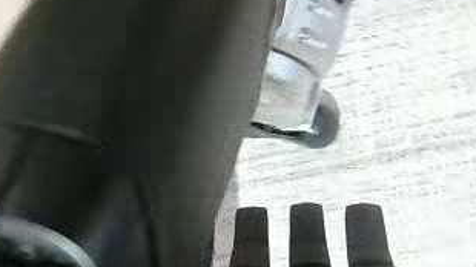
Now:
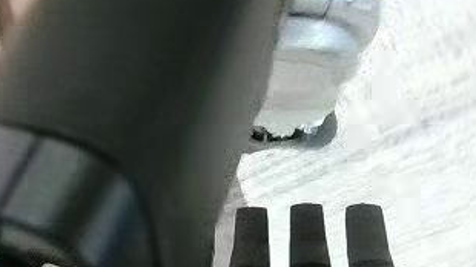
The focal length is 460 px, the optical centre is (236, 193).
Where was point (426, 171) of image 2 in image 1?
[410, 192]
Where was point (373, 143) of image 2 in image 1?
[369, 154]
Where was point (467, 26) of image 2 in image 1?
out of view
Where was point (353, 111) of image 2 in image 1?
[358, 119]
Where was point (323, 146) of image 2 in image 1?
[321, 146]
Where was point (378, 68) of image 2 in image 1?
[391, 83]
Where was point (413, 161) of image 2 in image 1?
[401, 180]
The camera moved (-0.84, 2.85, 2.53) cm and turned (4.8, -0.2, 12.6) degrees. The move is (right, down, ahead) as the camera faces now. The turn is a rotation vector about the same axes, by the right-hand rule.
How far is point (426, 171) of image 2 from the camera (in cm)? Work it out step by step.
Match in image 1: (410, 192)
Lens distortion: small
Without the rotation = (410, 192) rotated by (-4.8, 0.2, -12.6) degrees = (412, 192)
Parallax in y = 192 - 171 = 21 px
Pixels from centre = 192 - 193 = -1 px
Depth = (focal length * move down - pixels from centre * move ahead) / parallax = (460 * 2.85 - (-1) * 2.53) / 21 = (1311 - (-2.53)) / 21 = 1313.53 / 21 = 62.5 cm
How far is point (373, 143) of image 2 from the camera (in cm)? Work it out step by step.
Match in image 1: (369, 154)
Lens distortion: small
Without the rotation = (369, 154) rotated by (-4.8, 0.2, -12.6) degrees = (362, 164)
Parallax in y = 164 - 143 = 21 px
Pixels from centre = 164 - 193 = -29 px
Depth = (focal length * move down - pixels from centre * move ahead) / parallax = (460 * 2.85 - (-29) * 2.53) / 21 = (1311 - (-73.37)) / 21 = 1384.37 / 21 = 65.9 cm
